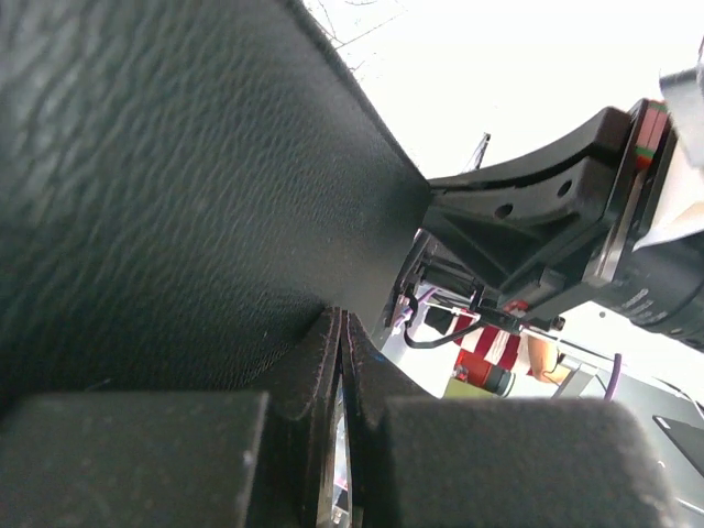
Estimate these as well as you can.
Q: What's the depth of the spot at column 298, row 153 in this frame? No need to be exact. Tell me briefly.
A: From the lens, the spot at column 298, row 153 is about 0.10 metres away.
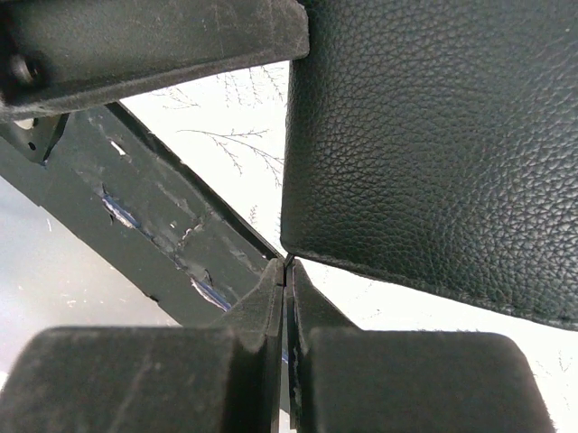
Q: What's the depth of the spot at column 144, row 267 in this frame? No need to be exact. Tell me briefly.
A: From the lens, the spot at column 144, row 267 is about 0.29 metres away.
